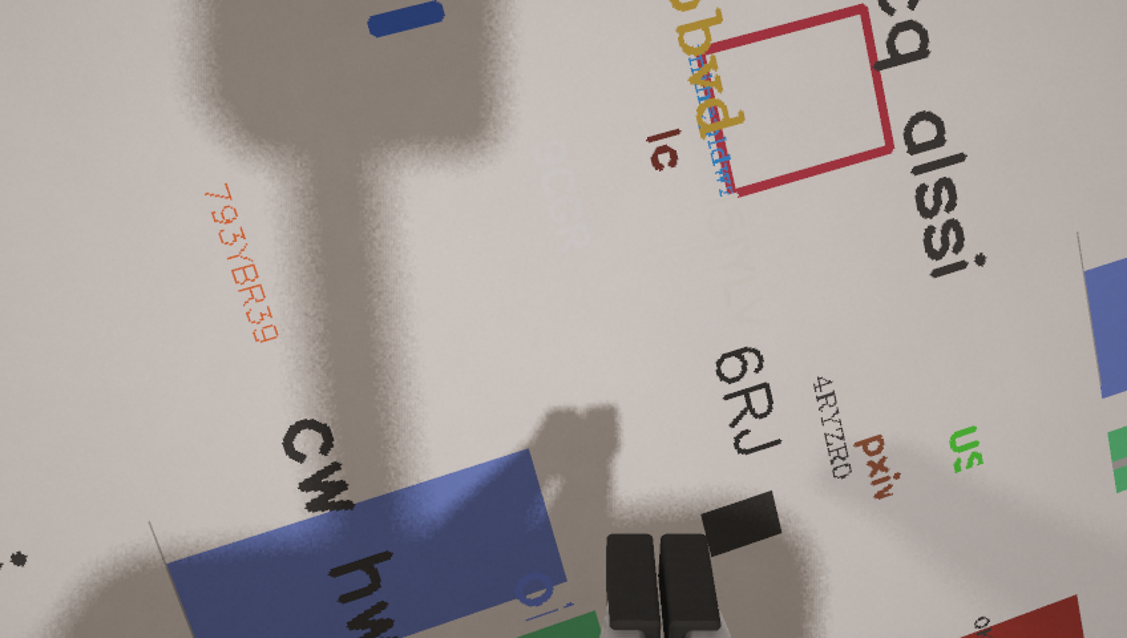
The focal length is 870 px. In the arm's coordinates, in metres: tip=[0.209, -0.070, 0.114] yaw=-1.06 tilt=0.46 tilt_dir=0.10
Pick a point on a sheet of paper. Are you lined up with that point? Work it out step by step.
Sheet of paper: pixel (561, 314)
Going straight down, the gripper lands at: (586, 453)
Error right in the image ~ -0.005 m
Error up in the image ~ 0.027 m
Image right, in the arm's axes = (cos(yaw), sin(yaw)) = (cos(-1.06), sin(-1.06)) = (0.489, -0.872)
Image up, in the arm's axes = (-sin(yaw), cos(yaw)) = (0.872, 0.489)
Move = error right * image right + error up * image up = -0.005 * (0.489, -0.872) + 0.027 * (0.872, 0.489) = (0.021, 0.018) m
New position = tip + move = (0.209, -0.070) + (0.021, 0.018) = (0.230, -0.052) m
Length of the move = sqrt(0.021**2 + 0.018**2) = 0.028 m
Lined up (within 0.02 m)? 0.028 >= 0.02, so no
